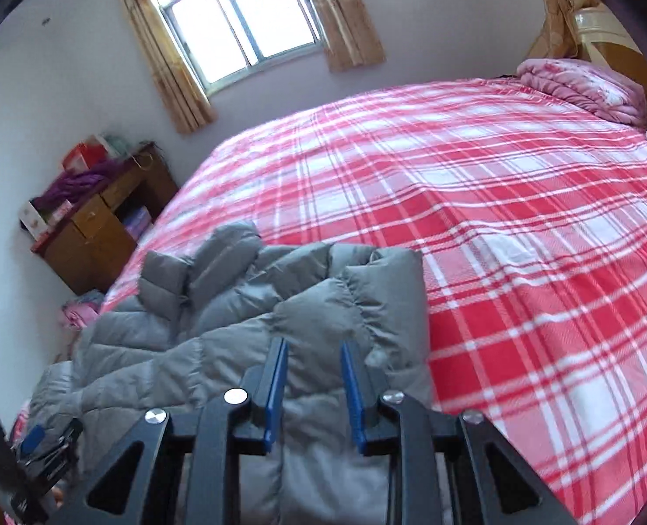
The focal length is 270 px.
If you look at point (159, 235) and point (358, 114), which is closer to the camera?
point (159, 235)

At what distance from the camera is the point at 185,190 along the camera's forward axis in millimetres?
711

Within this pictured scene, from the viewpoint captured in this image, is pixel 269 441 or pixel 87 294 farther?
pixel 87 294

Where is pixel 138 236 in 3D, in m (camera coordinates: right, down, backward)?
(-1.249, -0.196, -1.505)

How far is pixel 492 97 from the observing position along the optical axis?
0.578m

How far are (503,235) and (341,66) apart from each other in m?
1.783

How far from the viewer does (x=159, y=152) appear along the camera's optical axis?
69.88 inches

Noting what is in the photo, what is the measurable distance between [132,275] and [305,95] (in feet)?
5.711

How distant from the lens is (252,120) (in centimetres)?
173.6

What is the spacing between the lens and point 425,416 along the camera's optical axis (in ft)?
0.205

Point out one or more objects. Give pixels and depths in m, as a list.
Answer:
- bed (515, 225): 0.223 m
- grey puffer jacket (239, 325): 0.203 m

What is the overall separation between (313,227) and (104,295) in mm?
1624

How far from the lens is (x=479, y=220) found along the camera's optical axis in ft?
0.793

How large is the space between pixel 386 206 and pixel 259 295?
0.605ft

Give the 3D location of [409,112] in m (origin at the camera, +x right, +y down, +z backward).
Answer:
(0.226, -0.393, -0.597)

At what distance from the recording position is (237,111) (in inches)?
66.09

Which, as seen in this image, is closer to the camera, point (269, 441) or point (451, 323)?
point (269, 441)

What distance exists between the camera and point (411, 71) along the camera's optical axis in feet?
4.790
